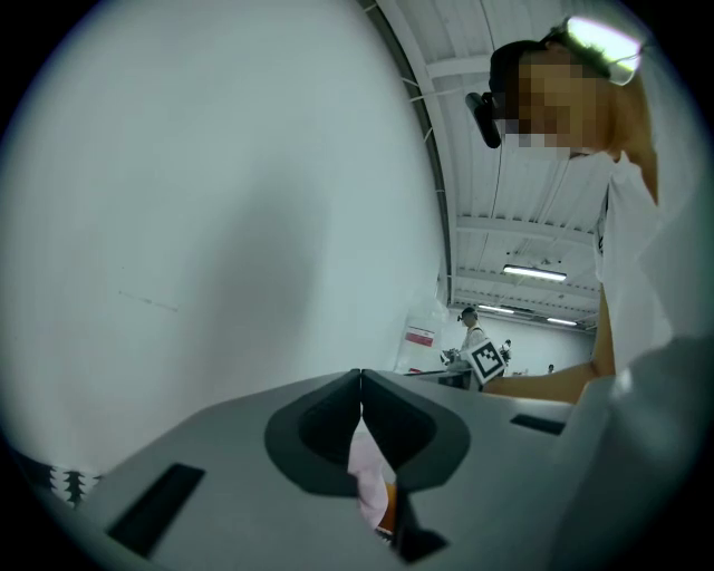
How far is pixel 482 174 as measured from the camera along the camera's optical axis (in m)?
1.460

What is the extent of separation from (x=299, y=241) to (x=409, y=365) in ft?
3.433

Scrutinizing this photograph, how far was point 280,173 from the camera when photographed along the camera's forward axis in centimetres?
30.1

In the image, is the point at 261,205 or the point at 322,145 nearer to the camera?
the point at 261,205

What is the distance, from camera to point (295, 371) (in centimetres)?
39.5

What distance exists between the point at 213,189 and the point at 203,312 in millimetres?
206

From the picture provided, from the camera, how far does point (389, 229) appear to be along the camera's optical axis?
0.791 meters

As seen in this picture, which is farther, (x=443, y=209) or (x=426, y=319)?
(x=443, y=209)

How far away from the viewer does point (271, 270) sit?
326 mm

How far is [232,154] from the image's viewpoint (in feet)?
0.695

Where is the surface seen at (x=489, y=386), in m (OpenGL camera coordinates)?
(0.236, -0.181, -0.230)

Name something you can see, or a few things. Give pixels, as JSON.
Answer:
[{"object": "pink cloth", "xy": [365, 474]}]

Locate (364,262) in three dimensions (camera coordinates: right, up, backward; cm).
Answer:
(2.4, 8.7, -62.9)

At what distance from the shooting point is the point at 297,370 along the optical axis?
0.402 metres

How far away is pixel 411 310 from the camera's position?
48.04 inches

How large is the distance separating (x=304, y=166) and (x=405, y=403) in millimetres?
468

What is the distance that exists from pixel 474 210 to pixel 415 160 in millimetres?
1522
